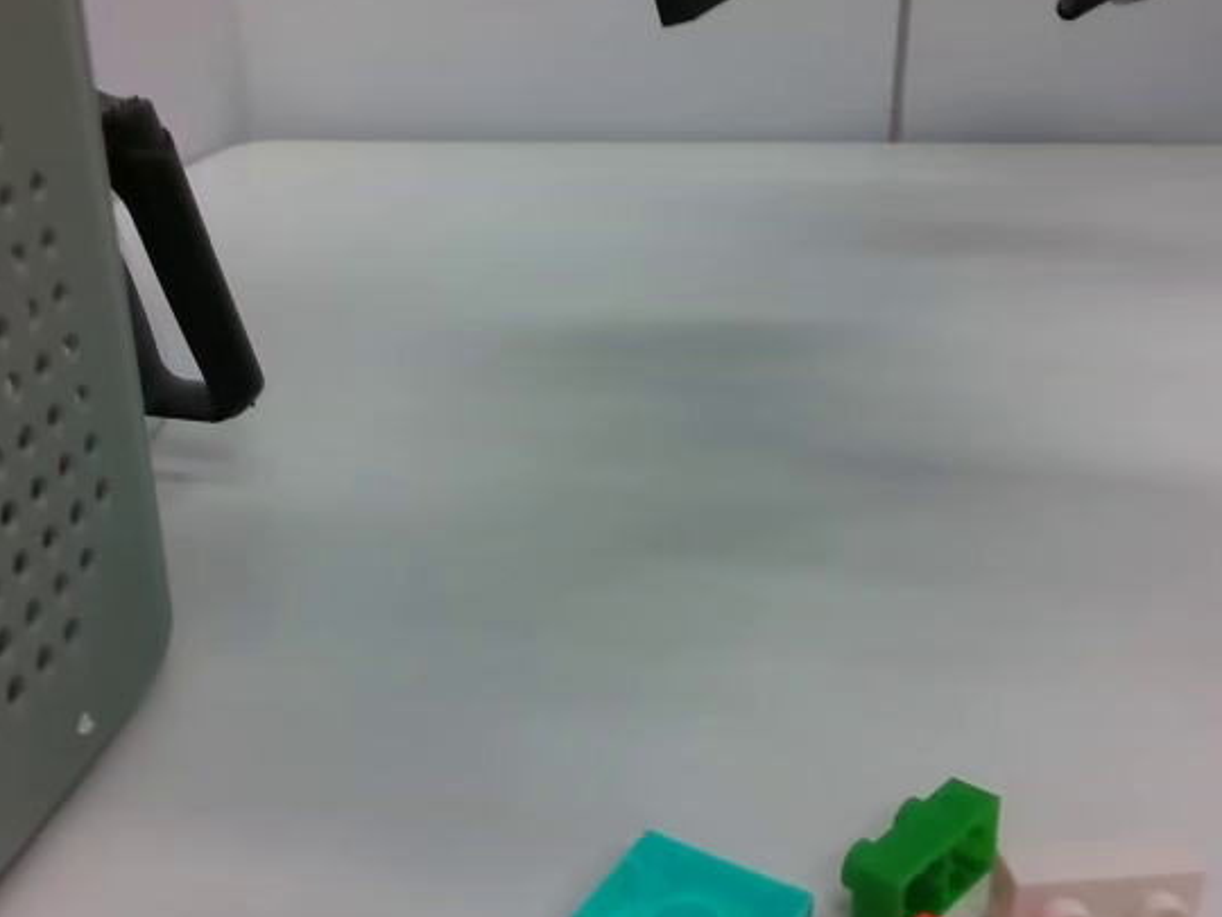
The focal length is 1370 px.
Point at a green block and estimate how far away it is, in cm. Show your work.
Position in the image: (935, 852)
Edge pixels: (894, 828), (956, 900)
Size in pixels = sqrt((956 - 894)**2 + (900 - 828)**2) = 95 px
Real size ~ 1.7 cm
Distance from the camera = focal length * real size / size in pixels = 1370 * 1.7 / 95 = 24.5 cm
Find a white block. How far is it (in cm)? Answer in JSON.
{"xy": [1066, 902], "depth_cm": 22.6}
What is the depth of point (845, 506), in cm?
36.8
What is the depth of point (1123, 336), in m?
0.462
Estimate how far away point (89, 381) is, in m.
0.266
